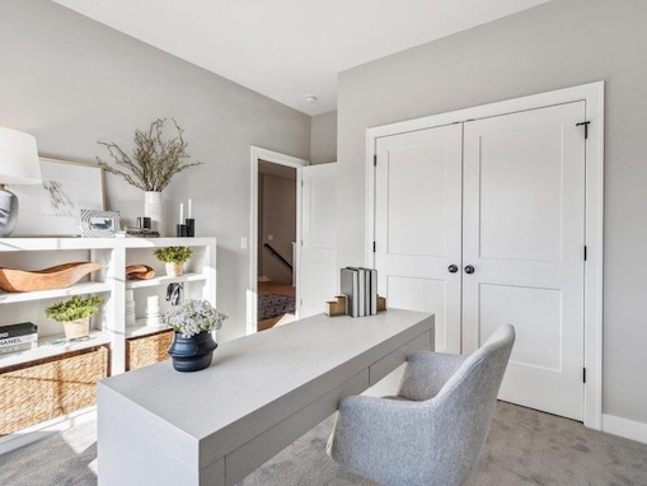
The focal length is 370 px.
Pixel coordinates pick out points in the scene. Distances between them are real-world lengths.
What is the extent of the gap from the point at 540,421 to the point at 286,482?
1.61 meters

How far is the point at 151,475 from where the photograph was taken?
918mm

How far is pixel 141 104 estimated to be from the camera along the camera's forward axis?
9.62ft

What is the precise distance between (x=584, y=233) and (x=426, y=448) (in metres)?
1.81

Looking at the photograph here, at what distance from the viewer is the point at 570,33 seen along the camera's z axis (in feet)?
7.24

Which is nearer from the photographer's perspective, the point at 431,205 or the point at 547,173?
the point at 547,173

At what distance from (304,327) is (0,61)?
239cm

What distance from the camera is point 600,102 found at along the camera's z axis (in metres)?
2.08

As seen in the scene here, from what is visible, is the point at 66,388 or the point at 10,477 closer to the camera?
the point at 10,477

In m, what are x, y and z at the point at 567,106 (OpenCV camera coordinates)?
(1.53, -0.85, 2.20)

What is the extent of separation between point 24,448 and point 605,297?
3422 mm

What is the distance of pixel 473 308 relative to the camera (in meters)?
2.59

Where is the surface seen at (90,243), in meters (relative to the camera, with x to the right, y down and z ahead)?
(-1.42, 0.00, 2.33)

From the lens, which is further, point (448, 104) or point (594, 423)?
point (448, 104)

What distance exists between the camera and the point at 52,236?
2421mm

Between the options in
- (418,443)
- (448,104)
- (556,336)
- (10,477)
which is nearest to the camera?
(418,443)

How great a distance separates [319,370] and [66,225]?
7.12 feet

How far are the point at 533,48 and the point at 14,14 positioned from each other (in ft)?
10.7

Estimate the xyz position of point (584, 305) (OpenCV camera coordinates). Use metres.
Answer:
(1.61, 0.39, 2.16)

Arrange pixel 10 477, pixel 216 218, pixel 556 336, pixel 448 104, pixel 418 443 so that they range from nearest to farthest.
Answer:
pixel 418 443
pixel 10 477
pixel 556 336
pixel 448 104
pixel 216 218

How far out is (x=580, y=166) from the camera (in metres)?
2.15

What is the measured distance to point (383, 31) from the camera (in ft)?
8.78

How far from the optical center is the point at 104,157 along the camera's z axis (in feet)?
8.95
